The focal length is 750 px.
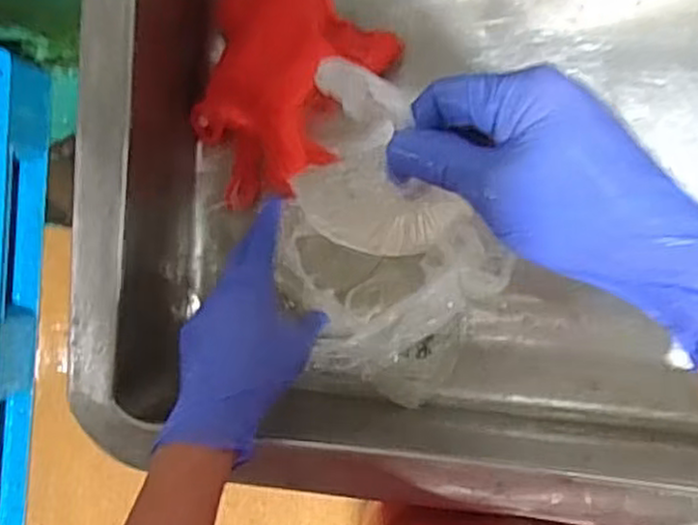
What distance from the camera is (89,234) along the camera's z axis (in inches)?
21.40

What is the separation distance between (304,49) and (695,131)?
13.95 inches

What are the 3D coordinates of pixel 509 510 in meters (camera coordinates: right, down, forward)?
(0.114, 0.177, 0.526)

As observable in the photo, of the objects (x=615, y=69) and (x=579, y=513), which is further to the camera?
(x=615, y=69)

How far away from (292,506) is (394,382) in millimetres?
880

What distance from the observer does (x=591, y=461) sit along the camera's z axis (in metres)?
0.706

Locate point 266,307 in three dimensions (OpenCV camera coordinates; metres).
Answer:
(-0.059, 0.033, 0.527)

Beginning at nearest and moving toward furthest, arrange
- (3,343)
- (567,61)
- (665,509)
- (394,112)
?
(394,112)
(665,509)
(567,61)
(3,343)

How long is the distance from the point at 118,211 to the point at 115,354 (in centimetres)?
10.7

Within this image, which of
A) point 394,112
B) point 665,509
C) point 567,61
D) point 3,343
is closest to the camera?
point 394,112

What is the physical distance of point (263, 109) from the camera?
640mm

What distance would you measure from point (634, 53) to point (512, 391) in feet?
1.057

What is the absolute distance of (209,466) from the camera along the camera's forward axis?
44.9 centimetres

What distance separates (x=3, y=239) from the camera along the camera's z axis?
1.352 metres

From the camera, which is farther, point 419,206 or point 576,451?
point 576,451

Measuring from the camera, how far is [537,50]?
0.692 m

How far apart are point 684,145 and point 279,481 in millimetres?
464

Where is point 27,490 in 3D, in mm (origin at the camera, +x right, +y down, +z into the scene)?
(-666, 471, 1485)

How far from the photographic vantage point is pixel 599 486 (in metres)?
0.521

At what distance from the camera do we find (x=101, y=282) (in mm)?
546

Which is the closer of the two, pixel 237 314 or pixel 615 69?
pixel 237 314

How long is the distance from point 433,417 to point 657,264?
44.5 centimetres

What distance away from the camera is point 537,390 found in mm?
711
